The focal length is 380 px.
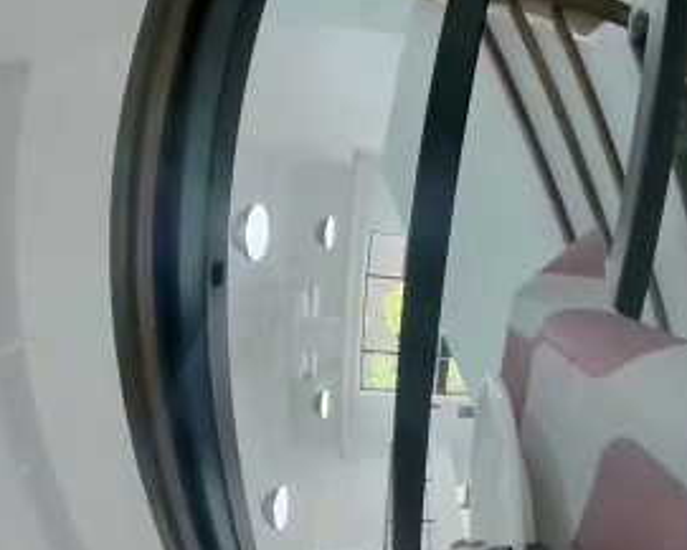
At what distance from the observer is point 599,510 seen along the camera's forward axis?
0.08m

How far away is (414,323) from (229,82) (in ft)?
0.78

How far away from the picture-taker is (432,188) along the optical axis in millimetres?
295

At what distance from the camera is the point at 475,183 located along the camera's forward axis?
1.71 m

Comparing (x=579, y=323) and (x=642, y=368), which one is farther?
(x=579, y=323)

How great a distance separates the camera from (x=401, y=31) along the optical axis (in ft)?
9.13

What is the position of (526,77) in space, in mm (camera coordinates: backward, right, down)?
(-1650, 755, -970)

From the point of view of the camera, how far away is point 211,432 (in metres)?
0.34

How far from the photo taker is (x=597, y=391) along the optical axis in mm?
97

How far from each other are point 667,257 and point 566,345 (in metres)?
1.97

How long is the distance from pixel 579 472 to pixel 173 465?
353 millimetres

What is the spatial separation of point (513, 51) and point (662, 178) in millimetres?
1762

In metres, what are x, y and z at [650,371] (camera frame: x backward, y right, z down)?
(-0.075, 0.077, 0.023)

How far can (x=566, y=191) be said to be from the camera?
161.6cm

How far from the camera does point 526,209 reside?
1.66 meters

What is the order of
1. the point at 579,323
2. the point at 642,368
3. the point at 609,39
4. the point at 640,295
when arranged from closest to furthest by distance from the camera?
the point at 642,368
the point at 579,323
the point at 640,295
the point at 609,39

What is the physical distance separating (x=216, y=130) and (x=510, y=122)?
1.69 meters

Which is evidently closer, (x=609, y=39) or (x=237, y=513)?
(x=237, y=513)

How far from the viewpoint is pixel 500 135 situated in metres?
1.68

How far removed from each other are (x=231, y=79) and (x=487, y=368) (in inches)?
67.10

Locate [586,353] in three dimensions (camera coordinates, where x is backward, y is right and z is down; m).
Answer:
(-0.108, 0.078, 0.024)

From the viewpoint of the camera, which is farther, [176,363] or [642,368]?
[176,363]

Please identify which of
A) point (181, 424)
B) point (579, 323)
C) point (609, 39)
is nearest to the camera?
point (579, 323)
